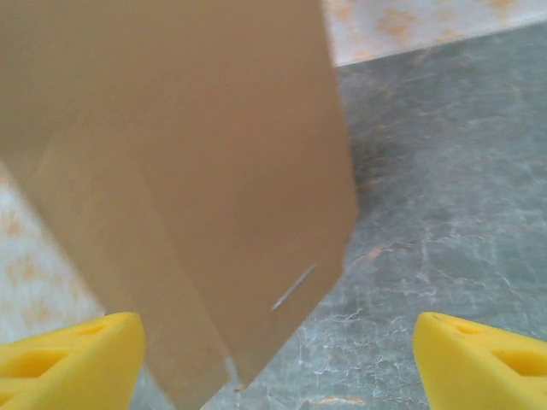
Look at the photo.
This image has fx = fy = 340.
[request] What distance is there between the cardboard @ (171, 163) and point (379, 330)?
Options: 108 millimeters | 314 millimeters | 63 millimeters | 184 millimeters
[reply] 314 millimeters
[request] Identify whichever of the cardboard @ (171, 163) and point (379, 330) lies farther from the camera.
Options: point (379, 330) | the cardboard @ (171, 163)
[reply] point (379, 330)
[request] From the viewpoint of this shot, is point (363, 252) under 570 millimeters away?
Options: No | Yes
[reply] Yes
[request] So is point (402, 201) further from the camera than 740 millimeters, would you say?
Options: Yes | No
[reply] No
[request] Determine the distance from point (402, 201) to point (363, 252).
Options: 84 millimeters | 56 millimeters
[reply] 84 millimeters
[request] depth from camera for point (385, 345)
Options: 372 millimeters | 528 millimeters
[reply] 372 millimeters
